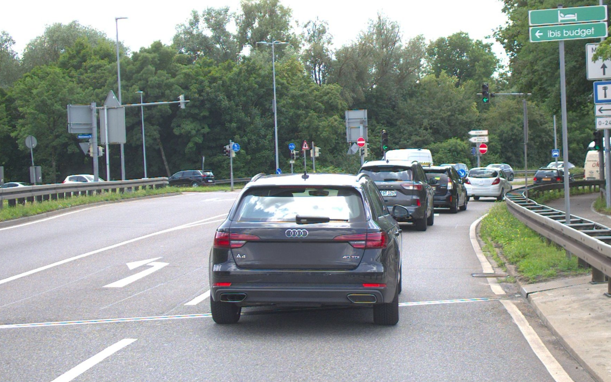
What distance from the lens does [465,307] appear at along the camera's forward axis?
43.0ft

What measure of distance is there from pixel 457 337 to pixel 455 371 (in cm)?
182

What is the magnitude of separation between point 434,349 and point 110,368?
2.77 metres

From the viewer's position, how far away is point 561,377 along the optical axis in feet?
28.5

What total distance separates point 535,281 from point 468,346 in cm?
480

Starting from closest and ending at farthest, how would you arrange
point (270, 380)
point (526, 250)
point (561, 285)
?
point (270, 380) → point (561, 285) → point (526, 250)

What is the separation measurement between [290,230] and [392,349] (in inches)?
52.9

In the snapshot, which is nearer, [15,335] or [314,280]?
[314,280]

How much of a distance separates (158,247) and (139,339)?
12.0 m

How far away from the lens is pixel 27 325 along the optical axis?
11.5 metres

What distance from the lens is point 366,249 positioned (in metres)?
10.3

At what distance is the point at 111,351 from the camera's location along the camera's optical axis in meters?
10.1

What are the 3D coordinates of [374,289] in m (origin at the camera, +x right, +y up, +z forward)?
(0.59, -0.84, 10.24)

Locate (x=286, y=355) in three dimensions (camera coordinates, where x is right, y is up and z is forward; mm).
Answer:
(-156, -1311, 9581)

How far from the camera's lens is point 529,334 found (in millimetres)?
10832

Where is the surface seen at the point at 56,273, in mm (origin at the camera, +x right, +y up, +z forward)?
(-3523, -1164, 16946)

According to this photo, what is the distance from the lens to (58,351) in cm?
996

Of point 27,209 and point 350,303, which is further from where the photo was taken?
point 27,209

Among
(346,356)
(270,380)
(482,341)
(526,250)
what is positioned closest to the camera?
(270,380)

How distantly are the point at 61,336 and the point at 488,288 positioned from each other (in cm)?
619

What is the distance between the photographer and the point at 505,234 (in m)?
23.3

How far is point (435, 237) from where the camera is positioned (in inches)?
1010

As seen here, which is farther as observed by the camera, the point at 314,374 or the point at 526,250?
the point at 526,250
